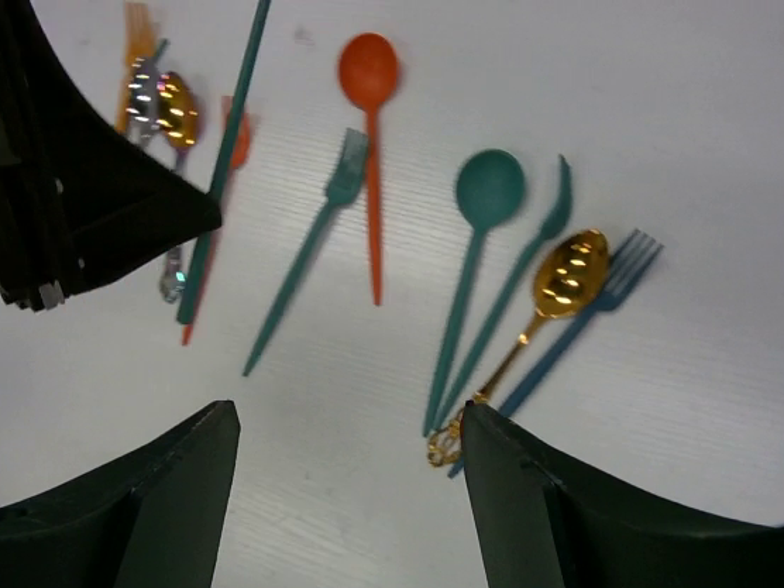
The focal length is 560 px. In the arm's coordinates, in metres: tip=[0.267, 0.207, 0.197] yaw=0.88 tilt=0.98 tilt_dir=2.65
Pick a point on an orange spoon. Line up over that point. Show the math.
Orange spoon: at (375, 169)
Where the gripper would land: (443, 400)
Offset right in the picture ≈ -0.040 m
Offset up in the picture ≈ 0.149 m
Picture right, in the arm's axes = (cos(yaw), sin(yaw)) = (cos(0.88), sin(0.88)) = (0.637, 0.771)
Picture up, in the arm's axes = (-sin(yaw), cos(yaw)) = (-0.771, 0.637)
Move = offset right * picture right + offset up * picture up = -0.040 * (0.637, 0.771) + 0.149 * (-0.771, 0.637) = (-0.140, 0.064) m
Goal = tip + move = (0.267, 0.207) + (-0.140, 0.064) = (0.127, 0.271) m
Distance to move = sqrt((-0.140)^2 + 0.064^2) = 0.154 m
Lined up already (within 0.02 m)? 0.154 >= 0.02, so no
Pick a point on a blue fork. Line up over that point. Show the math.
Blue fork: at (597, 306)
Where the gripper would land: (443, 400)
Offset right in the picture ≈ 0.089 m
Offset up in the picture ≈ 0.053 m
Picture right, in the arm's axes = (cos(yaw), sin(yaw)) = (cos(0.88), sin(0.88)) = (0.637, 0.771)
Picture up, in the arm's axes = (-sin(yaw), cos(yaw)) = (-0.771, 0.637)
Move = offset right * picture right + offset up * picture up = 0.089 * (0.637, 0.771) + 0.053 * (-0.771, 0.637) = (0.016, 0.102) m
Goal = tip + move = (0.267, 0.207) + (0.016, 0.102) = (0.283, 0.309) m
Distance to move = sqrt(0.016^2 + 0.102^2) = 0.103 m
Lined up already (within 0.02 m)? 0.103 >= 0.02, so no
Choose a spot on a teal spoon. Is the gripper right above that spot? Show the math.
Teal spoon: at (471, 268)
Where the gripper would land: (443, 400)
Offset right in the picture ≈ 0.019 m
Offset up in the picture ≈ 0.079 m
Picture right, in the arm's axes = (cos(yaw), sin(yaw)) = (cos(0.88), sin(0.88)) = (0.637, 0.771)
Picture up, in the arm's axes = (-sin(yaw), cos(yaw)) = (-0.771, 0.637)
Move = offset right * picture right + offset up * picture up = 0.019 * (0.637, 0.771) + 0.079 * (-0.771, 0.637) = (-0.049, 0.065) m
Goal = tip + move = (0.267, 0.207) + (-0.049, 0.065) = (0.218, 0.272) m
Distance to move = sqrt((-0.049)^2 + 0.065^2) = 0.081 m
Lined up (within 0.02 m)? 0.081 >= 0.02, so no
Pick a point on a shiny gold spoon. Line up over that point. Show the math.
Shiny gold spoon: at (542, 310)
Where the gripper would land: (443, 400)
Offset right in the picture ≈ 0.059 m
Offset up in the picture ≈ 0.051 m
Picture right, in the arm's axes = (cos(yaw), sin(yaw)) = (cos(0.88), sin(0.88)) = (0.637, 0.771)
Picture up, in the arm's axes = (-sin(yaw), cos(yaw)) = (-0.771, 0.637)
Move = offset right * picture right + offset up * picture up = 0.059 * (0.637, 0.771) + 0.051 * (-0.771, 0.637) = (-0.002, 0.078) m
Goal = tip + move = (0.267, 0.207) + (-0.002, 0.078) = (0.265, 0.285) m
Distance to move = sqrt((-0.002)^2 + 0.078^2) = 0.078 m
Lined up already (within 0.02 m)? 0.078 >= 0.02, so no
